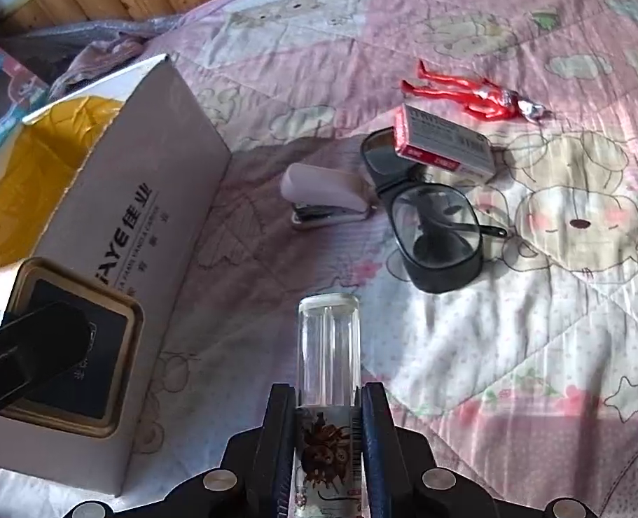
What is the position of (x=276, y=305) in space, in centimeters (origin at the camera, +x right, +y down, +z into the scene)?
(-2.8, 3.0, 28.2)

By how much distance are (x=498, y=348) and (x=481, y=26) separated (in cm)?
35.2

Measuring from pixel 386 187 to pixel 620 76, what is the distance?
26.2 cm

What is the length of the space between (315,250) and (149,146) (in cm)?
14.0

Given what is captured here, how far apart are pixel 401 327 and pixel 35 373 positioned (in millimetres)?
198

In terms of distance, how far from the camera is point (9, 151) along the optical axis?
1.196 feet

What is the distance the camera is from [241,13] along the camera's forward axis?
0.602 metres

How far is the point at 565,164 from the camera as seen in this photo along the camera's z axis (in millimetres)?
267

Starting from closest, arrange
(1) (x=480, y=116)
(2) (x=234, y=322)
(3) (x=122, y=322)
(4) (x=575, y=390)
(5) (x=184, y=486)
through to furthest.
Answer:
(5) (x=184, y=486) < (3) (x=122, y=322) < (4) (x=575, y=390) < (2) (x=234, y=322) < (1) (x=480, y=116)

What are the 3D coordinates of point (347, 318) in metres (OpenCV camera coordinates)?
(0.009, 0.018, 0.132)

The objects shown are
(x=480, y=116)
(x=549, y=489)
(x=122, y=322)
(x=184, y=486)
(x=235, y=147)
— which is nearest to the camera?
(x=184, y=486)

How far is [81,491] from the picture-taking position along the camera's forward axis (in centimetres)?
24.4

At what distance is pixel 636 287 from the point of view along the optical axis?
0.674ft

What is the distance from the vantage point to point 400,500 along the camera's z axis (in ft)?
0.231

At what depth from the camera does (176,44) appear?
24.55 inches

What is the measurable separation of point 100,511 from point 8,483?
1.138 ft

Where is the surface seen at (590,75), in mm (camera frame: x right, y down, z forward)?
(242, -169, 307)

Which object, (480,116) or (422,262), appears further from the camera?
(480,116)

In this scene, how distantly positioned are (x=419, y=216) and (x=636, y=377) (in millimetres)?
172

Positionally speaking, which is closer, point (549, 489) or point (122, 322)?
point (122, 322)

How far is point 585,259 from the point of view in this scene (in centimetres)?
22.8

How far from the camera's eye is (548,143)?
28.3 cm

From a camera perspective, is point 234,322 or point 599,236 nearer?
point 599,236
